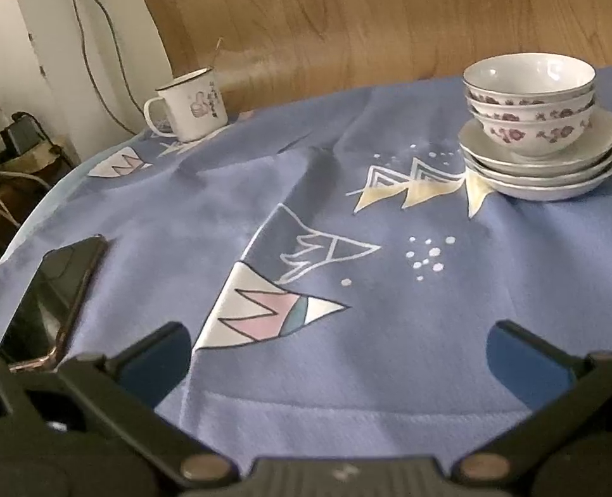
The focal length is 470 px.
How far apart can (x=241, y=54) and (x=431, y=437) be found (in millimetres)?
624

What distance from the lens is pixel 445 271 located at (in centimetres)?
26.7

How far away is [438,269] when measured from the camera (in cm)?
27.0

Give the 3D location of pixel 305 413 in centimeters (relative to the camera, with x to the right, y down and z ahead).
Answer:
(-0.1, 8.1, 22.3)

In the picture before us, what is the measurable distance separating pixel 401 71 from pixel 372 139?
215 millimetres

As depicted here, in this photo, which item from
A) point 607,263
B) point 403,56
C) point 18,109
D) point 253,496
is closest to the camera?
point 253,496

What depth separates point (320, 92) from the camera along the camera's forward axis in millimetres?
635

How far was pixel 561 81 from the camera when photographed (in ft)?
0.90

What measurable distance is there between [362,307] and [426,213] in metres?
0.09

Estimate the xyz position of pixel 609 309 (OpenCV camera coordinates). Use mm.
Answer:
(148, 33, 197)

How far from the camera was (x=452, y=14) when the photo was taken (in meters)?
0.53

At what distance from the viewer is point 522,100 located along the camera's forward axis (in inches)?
9.53

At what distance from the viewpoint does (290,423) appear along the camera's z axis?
22.1 centimetres

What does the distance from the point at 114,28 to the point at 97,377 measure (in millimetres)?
788

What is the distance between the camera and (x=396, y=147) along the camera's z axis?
405 millimetres

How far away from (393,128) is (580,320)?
0.957 feet

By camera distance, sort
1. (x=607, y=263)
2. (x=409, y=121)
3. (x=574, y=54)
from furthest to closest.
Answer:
1. (x=574, y=54)
2. (x=409, y=121)
3. (x=607, y=263)

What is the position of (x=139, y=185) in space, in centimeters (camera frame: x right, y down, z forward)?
(-18.9, -6.8, 50.7)

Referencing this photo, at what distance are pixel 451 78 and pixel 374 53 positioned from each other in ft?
0.42

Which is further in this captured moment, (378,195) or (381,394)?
(378,195)

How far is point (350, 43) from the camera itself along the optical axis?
0.60m

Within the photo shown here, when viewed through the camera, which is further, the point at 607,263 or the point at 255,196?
the point at 255,196

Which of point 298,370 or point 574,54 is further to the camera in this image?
point 574,54
